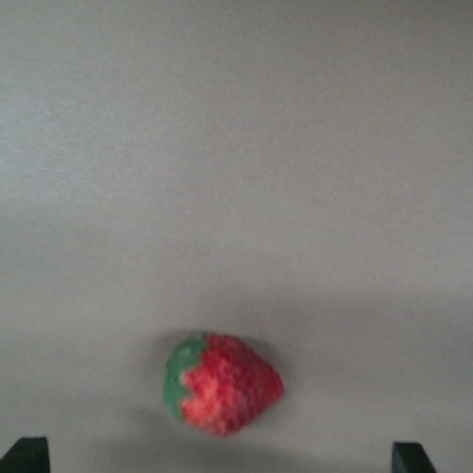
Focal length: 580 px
**Question:** I need the width of the strawberry seen at <219, 385>. Tell me briefly.
**Answer:** The width across the strawberry seen at <219, 385> works out to 3.4 centimeters.

**Question:** Along the viewing direction, how far away is the strawberry seen at <219, 385>? Tell me briefly.
**Answer:** Along the camera's viewing axis, the strawberry seen at <219, 385> is 18.1 centimeters out.

